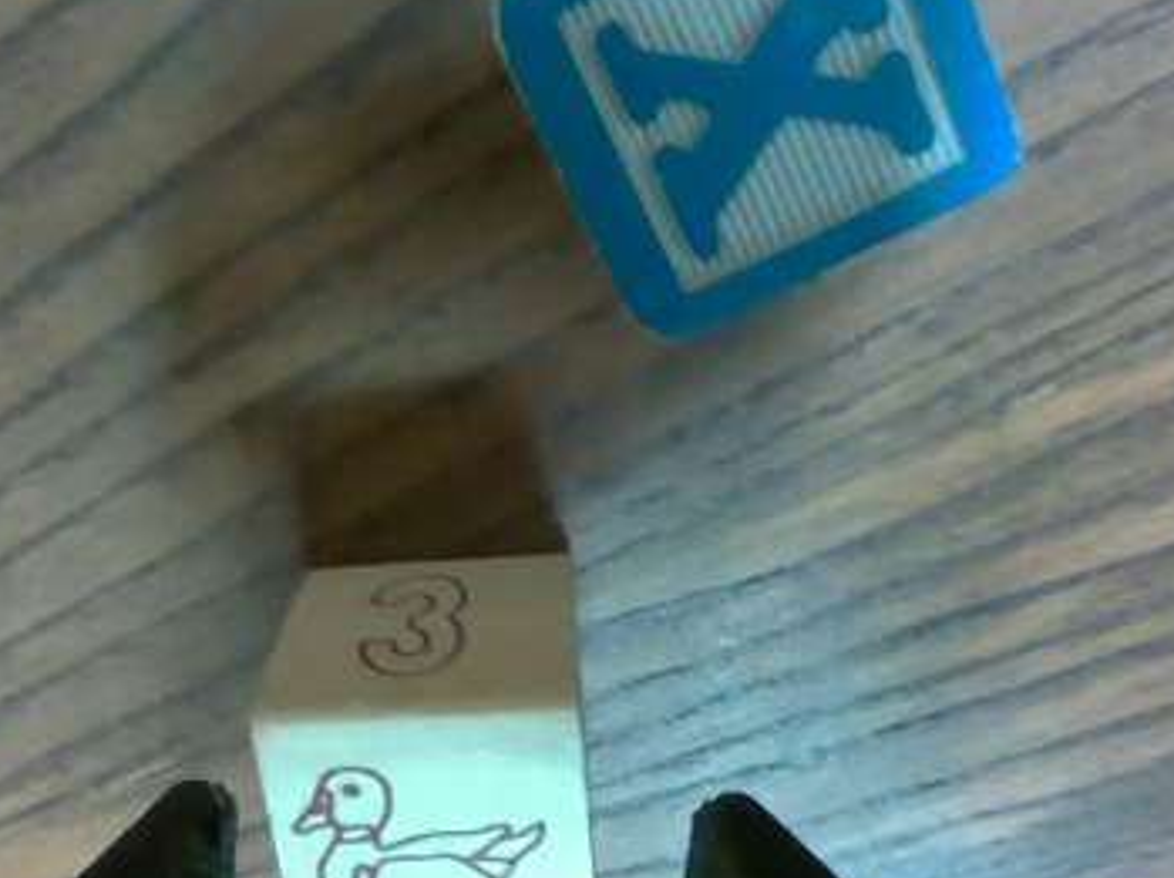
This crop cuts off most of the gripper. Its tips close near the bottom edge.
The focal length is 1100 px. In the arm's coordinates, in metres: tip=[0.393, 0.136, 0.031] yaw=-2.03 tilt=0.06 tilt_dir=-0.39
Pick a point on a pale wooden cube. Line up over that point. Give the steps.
Pale wooden cube: at (418, 741)
Where the gripper would land: (493, 806)
Error right in the picture: about -0.007 m
Error up in the picture: about 0.007 m
Picture right, in the arm's axes = (cos(yaw), sin(yaw)) = (cos(-2.03), sin(-2.03)) = (-0.443, -0.896)
Picture up, in the arm's axes = (-sin(yaw), cos(yaw)) = (0.896, -0.443)
Move = error right * picture right + error up * picture up = -0.007 * (-0.443, -0.896) + 0.007 * (0.896, -0.443) = (0.009, 0.003) m
Target = tip + move = (0.393, 0.136) + (0.009, 0.003) = (0.402, 0.139) m
Distance to move = sqrt(0.009^2 + 0.003^2) = 0.009 m
Lined up before the move (within 0.02 m)? 0.009 < 0.02, so yes
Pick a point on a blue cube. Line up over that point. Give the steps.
Blue cube: at (748, 52)
Where the gripper would land: (493, 806)
Error right in the picture: about 0.017 m
Error up in the picture: about 0.064 m
Picture right, in the arm's axes = (cos(yaw), sin(yaw)) = (cos(-2.03), sin(-2.03)) = (-0.443, -0.896)
Picture up, in the arm's axes = (-sin(yaw), cos(yaw)) = (0.896, -0.443)
Move = error right * picture right + error up * picture up = 0.017 * (-0.443, -0.896) + 0.064 * (0.896, -0.443) = (0.050, -0.044) m
Target = tip + move = (0.393, 0.136) + (0.050, -0.044) = (0.443, 0.092) m
Distance to move = sqrt(0.050^2 + (-0.044)^2) = 0.067 m
Lined up before the move (within 0.02 m)? 0.067 >= 0.02, so no
